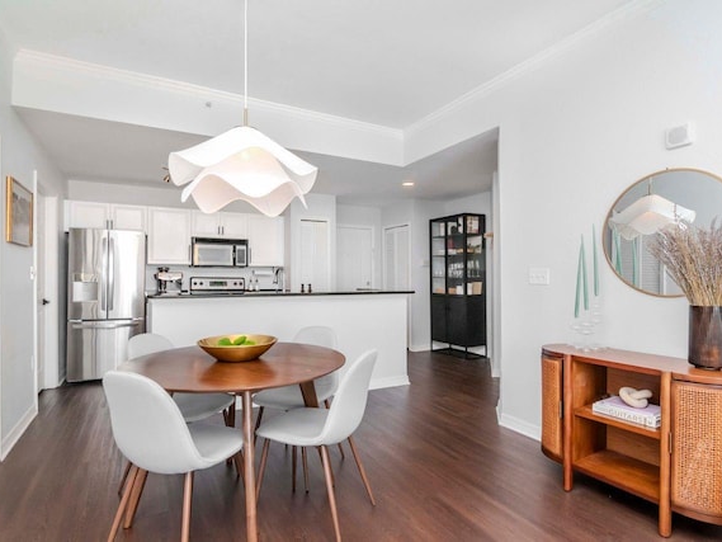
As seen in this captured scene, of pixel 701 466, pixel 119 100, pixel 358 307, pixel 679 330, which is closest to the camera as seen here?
pixel 701 466

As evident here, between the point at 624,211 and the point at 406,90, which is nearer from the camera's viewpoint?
the point at 624,211

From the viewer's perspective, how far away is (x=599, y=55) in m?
2.67

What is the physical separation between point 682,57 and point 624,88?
0.97 ft

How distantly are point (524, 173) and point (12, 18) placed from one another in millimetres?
3432

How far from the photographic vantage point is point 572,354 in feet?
7.73

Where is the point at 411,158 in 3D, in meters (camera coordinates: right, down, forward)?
(0.51, -1.15, 4.35)

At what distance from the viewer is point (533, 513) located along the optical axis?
2.07 meters

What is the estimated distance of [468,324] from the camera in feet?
19.6

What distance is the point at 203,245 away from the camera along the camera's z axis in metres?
5.66

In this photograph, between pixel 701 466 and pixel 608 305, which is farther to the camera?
pixel 608 305

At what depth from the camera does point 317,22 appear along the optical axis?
101 inches

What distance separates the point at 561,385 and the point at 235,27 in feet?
9.36

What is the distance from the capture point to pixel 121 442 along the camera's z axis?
1.65 meters

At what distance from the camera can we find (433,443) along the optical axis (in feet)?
9.48

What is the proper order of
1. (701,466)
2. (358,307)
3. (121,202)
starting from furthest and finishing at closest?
(121,202)
(358,307)
(701,466)

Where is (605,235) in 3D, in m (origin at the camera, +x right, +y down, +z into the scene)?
(1.49, -0.22, 2.63)

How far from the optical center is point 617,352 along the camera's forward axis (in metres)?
2.43

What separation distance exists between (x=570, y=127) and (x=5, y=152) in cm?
375

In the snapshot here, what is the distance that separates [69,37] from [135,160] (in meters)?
1.68

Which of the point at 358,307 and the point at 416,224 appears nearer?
the point at 358,307

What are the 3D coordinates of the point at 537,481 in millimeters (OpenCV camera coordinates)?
(978, 1171, 2389)

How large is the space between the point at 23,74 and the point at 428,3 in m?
2.76
